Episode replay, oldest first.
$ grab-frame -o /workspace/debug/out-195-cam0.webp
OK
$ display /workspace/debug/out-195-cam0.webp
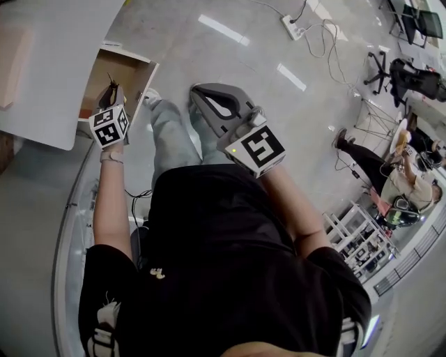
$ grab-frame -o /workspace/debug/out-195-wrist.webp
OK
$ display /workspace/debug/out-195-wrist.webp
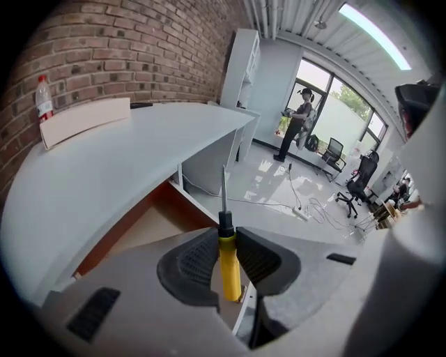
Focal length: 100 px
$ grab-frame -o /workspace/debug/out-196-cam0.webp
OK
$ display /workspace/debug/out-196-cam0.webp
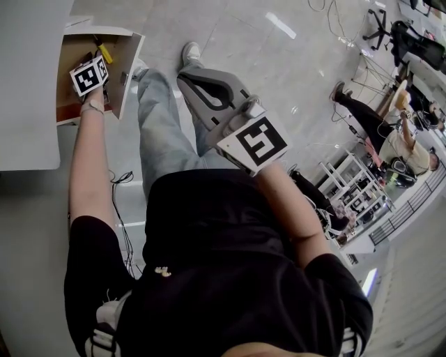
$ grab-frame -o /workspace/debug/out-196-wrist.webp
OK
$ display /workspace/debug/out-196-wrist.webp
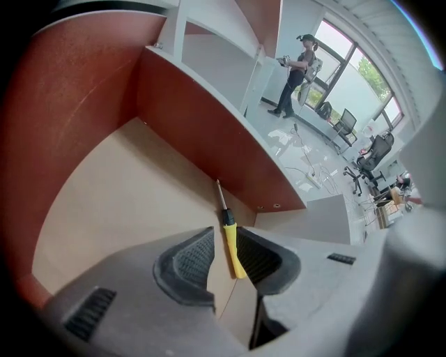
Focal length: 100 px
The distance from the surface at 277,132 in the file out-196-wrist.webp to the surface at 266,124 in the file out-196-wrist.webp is 197 millimetres.
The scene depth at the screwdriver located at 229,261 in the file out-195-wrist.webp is 97 millimetres.
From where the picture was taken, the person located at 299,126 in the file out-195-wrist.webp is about 1732 millimetres away.
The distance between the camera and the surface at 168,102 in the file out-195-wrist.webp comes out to 644 millimetres.
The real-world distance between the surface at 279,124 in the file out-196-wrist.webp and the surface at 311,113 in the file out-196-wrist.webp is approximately 1467 millimetres.
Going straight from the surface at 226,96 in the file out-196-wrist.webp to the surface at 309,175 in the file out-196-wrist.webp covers 1092 millimetres.
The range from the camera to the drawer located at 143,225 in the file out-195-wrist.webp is 231 millimetres.
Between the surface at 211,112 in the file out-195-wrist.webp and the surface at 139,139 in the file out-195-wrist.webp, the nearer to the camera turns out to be the surface at 139,139 in the file out-195-wrist.webp.
